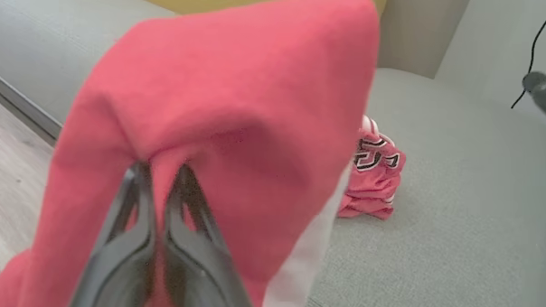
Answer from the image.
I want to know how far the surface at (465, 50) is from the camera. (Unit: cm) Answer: 161.9 centimeters
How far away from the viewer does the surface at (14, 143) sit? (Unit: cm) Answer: 112.7 centimeters
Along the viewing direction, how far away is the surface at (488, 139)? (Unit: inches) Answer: 40.8 inches
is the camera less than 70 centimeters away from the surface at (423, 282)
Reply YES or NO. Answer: YES
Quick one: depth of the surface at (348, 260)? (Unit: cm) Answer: 53.5 centimeters
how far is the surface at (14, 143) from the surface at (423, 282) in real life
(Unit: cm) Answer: 107.2 centimeters
